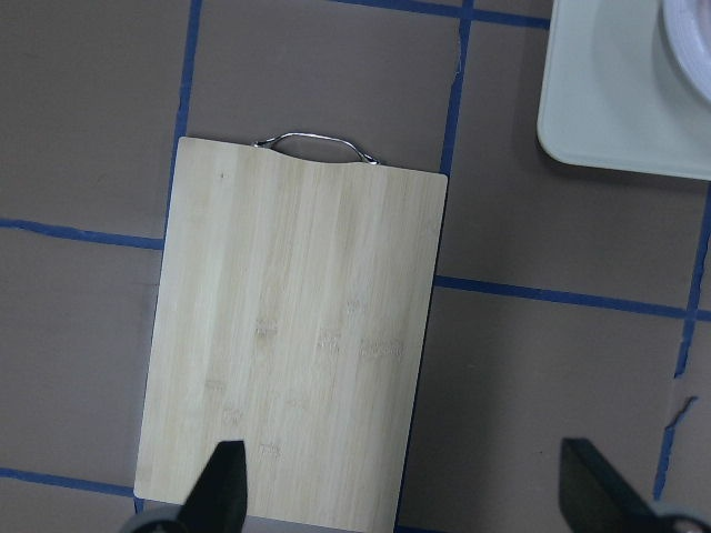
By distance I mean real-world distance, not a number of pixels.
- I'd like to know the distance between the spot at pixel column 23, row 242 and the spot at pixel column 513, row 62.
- ~478mm.
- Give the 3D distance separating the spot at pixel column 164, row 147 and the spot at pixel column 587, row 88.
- ~382mm.
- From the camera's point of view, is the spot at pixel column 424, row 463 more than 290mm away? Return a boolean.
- True
